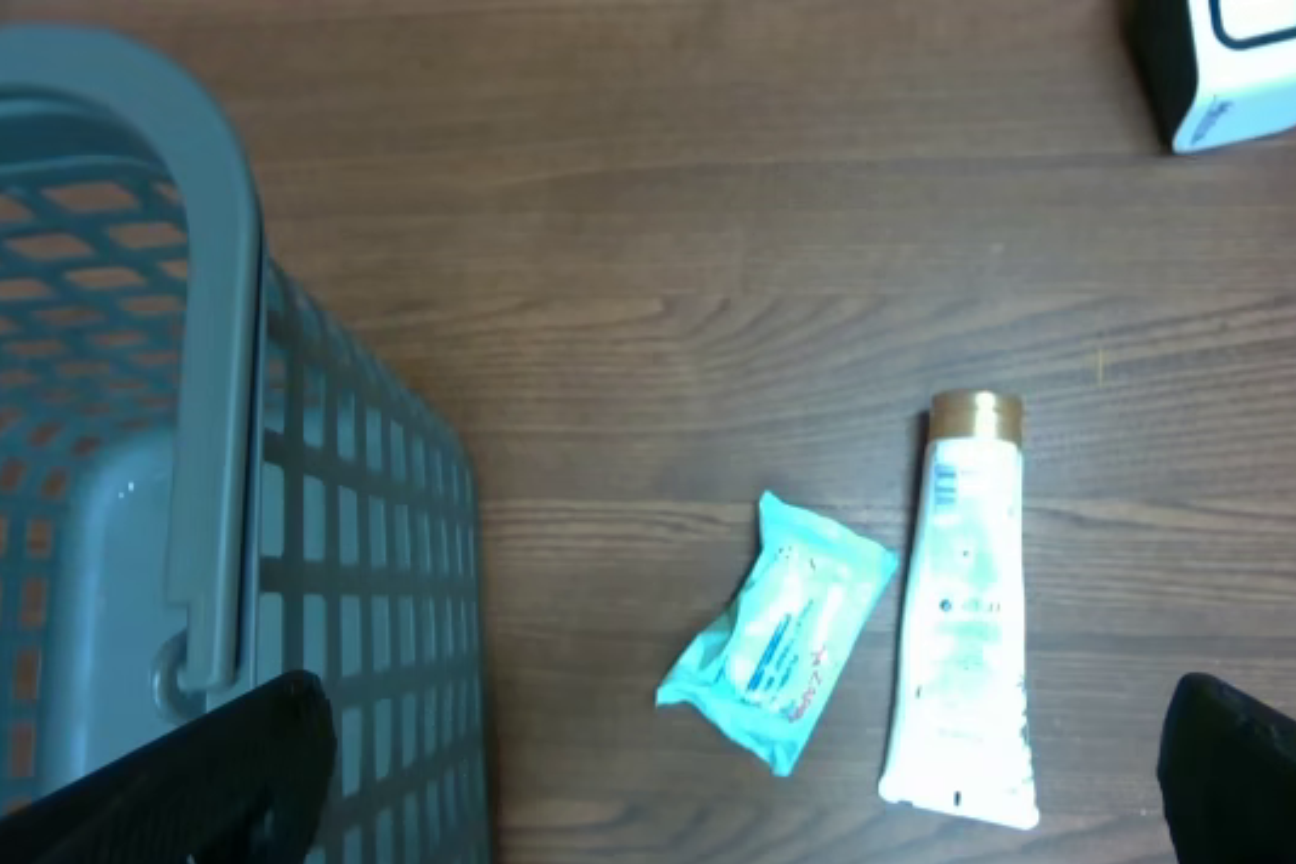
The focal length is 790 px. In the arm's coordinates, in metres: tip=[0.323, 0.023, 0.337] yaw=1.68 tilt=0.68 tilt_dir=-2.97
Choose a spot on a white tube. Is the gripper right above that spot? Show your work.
White tube: at (959, 753)
Where the gripper would land: (758, 643)
Gap right in the image ≈ 0.098 m
Gap up in the image ≈ -0.051 m
Image right, in the arm's axes = (cos(yaw), sin(yaw)) = (cos(1.68), sin(1.68)) = (-0.109, 0.994)
Image up, in the arm's axes = (-sin(yaw), cos(yaw)) = (-0.994, -0.109)
Move = gap right * image right + gap up * image up = 0.098 * (-0.109, 0.994) + (-0.051) * (-0.994, -0.109) = (0.040, 0.103) m
New position = tip + move = (0.323, 0.023) + (0.040, 0.103) = (0.363, 0.126) m
Distance to move = sqrt(0.040^2 + 0.103^2) = 0.110 m
Lined up (within 0.02 m)? 0.110 >= 0.02, so no
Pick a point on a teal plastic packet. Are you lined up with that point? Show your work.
Teal plastic packet: at (756, 671)
Where the gripper would land: (758, 643)
Gap right in the image ≈ -0.002 m
Gap up in the image ≈ -0.014 m
Image right, in the arm's axes = (cos(yaw), sin(yaw)) = (cos(1.68), sin(1.68)) = (-0.109, 0.994)
Image up, in the arm's axes = (-sin(yaw), cos(yaw)) = (-0.994, -0.109)
Move = gap right * image right + gap up * image up = -0.002 * (-0.109, 0.994) + (-0.014) * (-0.994, -0.109) = (0.014, 0.000) m
New position = tip + move = (0.323, 0.023) + (0.014, 0.000) = (0.337, 0.023) m
Distance to move = sqrt(0.014^2 + 0.000^2) = 0.014 m
Lined up (within 0.02 m)? 0.014 < 0.02, so yes
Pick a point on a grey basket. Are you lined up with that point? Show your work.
Grey basket: at (214, 498)
Where the gripper would land: (758, 643)
Gap right in the image ≈ -0.116 m
Gap up in the image ≈ 0.036 m
Image right, in the arm's axes = (cos(yaw), sin(yaw)) = (cos(1.68), sin(1.68)) = (-0.109, 0.994)
Image up, in the arm's axes = (-sin(yaw), cos(yaw)) = (-0.994, -0.109)
Move = gap right * image right + gap up * image up = -0.116 * (-0.109, 0.994) + 0.036 * (-0.994, -0.109) = (-0.023, -0.119) m
New position = tip + move = (0.323, 0.023) + (-0.023, -0.119) = (0.300, -0.096) m
Distance to move = sqrt((-0.023)^2 + (-0.119)^2) = 0.121 m
Lined up (within 0.02 m)? 0.121 >= 0.02, so no
